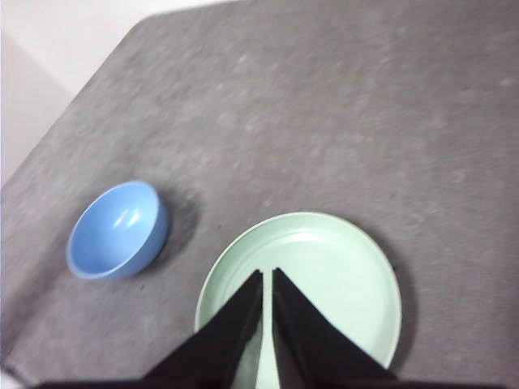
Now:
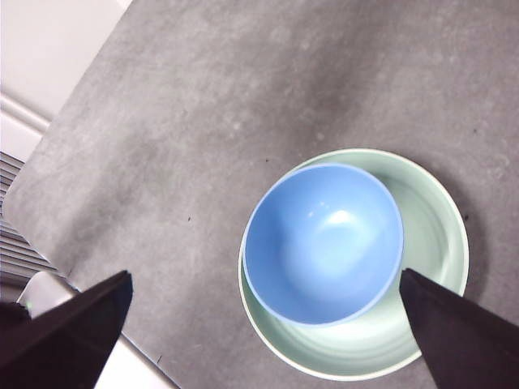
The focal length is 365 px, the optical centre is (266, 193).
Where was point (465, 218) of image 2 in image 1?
[394, 268]
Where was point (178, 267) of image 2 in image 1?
[130, 337]
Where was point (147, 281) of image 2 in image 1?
[97, 355]
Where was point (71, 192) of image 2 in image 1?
[13, 268]
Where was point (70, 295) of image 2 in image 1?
[10, 377]
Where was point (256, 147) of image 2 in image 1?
[209, 214]
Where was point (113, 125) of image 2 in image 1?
[62, 198]
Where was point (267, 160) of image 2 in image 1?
[219, 226]
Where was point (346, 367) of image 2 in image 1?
out of view
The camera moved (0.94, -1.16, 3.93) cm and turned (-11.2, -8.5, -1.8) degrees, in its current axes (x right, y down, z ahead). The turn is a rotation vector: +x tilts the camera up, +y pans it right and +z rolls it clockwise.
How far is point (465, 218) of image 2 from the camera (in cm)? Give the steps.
Match in image 1: (394, 268)
Lens distortion: small
With the camera's turn undone = (394, 268) rotated by (11.2, 8.5, 1.8) degrees = (454, 203)
Shift in y = 203 - 218 = -15 px
Pixels from centre = 203 - 193 = 10 px
Depth = (focal length * move down - pixels from centre * move ahead) / shift = (365 * (-1.16) - 10 * 3.93) / (-15) = (-423.4 - 39.3) / (-15) = -462.7 / (-15) = 30.8 cm
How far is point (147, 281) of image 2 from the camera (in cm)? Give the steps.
Match in image 1: (97, 355)
Lens distortion: small
With the camera's turn undone = (97, 355) rotated by (11.2, 8.5, 1.8) degrees = (164, 265)
Shift in x = 164 - 147 = 17 px
Pixels from centre = 164 - 266 = -102 px
Depth = (focal length * move right - pixels from centre * move ahead) / shift = (365 * 0.94 - (-102) * 3.93) / 17 = (343.1 - (-400.86)) / 17 = 743.96 / 17 = 43.8 cm
